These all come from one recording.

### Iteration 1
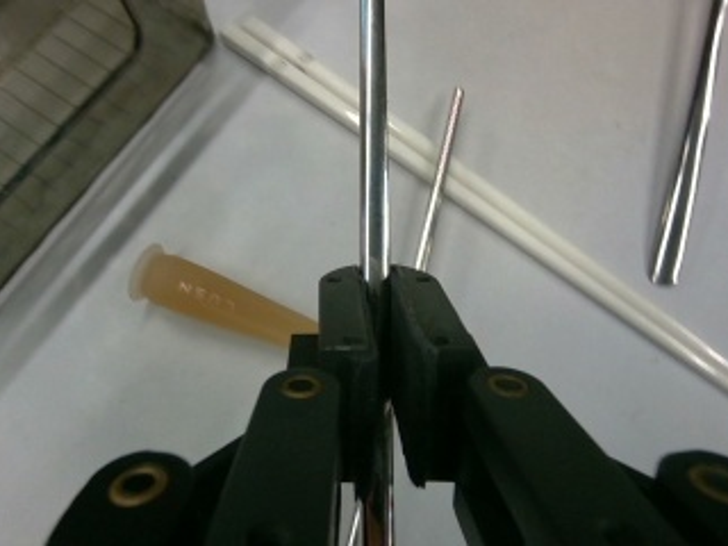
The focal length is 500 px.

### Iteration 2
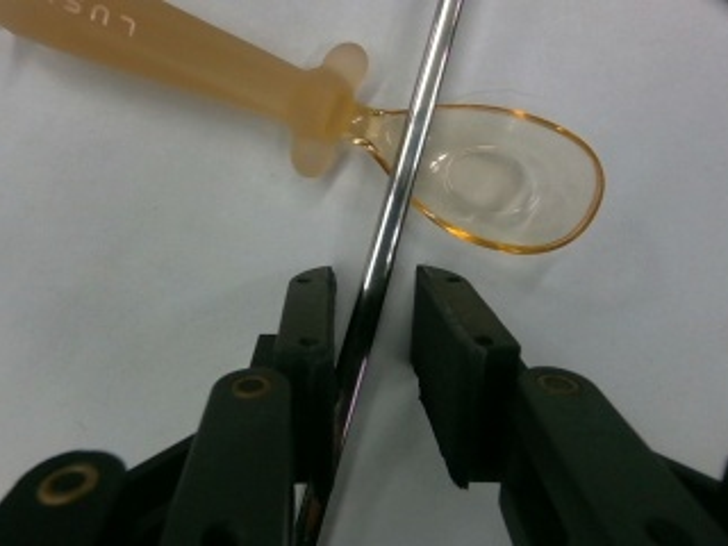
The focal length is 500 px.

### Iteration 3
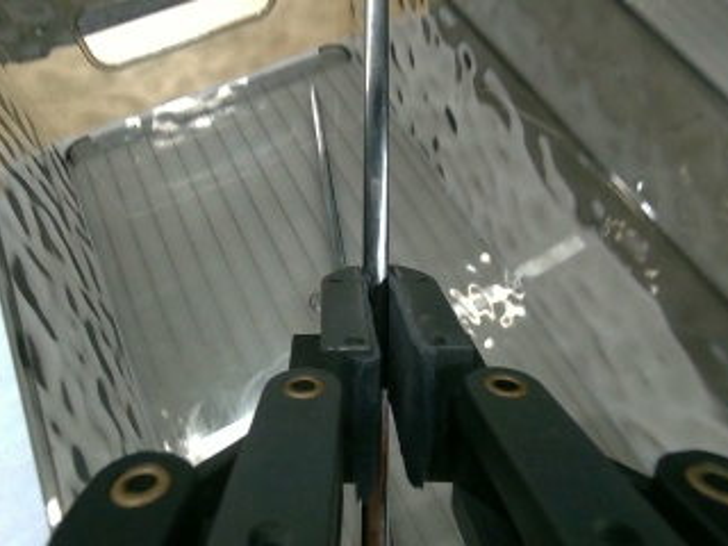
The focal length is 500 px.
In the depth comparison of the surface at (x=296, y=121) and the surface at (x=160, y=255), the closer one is the surface at (x=160, y=255).
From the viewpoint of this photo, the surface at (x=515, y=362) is 18.7cm away.
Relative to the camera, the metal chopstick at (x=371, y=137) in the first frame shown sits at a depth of 9.5cm.
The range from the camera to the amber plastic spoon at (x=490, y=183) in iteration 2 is 11.0cm.
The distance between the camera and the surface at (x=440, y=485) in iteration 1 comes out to 16.2cm.
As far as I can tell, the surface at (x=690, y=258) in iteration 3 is 12.4cm from the camera.
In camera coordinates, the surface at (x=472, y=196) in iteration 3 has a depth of 20.1cm.
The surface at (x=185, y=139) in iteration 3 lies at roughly 22.9cm from the camera.
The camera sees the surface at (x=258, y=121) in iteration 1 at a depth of 19.3cm.
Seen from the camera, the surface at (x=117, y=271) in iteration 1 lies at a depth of 17.5cm.
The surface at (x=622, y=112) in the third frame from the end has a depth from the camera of 20.0cm.
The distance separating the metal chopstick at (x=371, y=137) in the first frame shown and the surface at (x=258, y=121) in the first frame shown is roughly 11.3cm.
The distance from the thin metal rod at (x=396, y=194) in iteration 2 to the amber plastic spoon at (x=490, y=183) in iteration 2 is 2.1cm.
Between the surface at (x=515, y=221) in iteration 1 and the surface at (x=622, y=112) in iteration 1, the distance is 6.5cm.
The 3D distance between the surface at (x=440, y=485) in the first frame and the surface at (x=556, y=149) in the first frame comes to 13.1cm.
